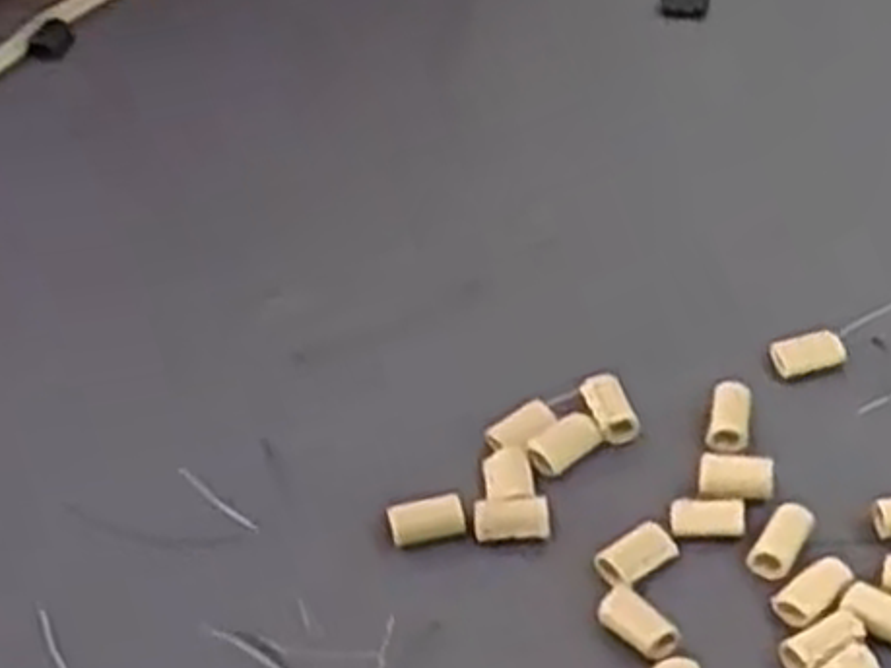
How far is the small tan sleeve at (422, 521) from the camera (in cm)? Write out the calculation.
Edge pixels: (388, 528), (465, 512)
True size ≈ 2.2 cm
Apparent size = √((465 - 388)² + (528 - 512)²) = 79 px
Focal length ≈ 1510 px
Depth = focal length · true size / apparent size = 1510 · 2.2 / 79 = 42.1 cm
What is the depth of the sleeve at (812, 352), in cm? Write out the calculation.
Edge pixels: (771, 364), (845, 345)
True size ≈ 2.3 cm
Apparent size = √((845 - 771)² + (364 - 345)²) = 76 px
Depth = focal length · true size / apparent size = 1510 · 2.3 / 76 = 45.7 cm
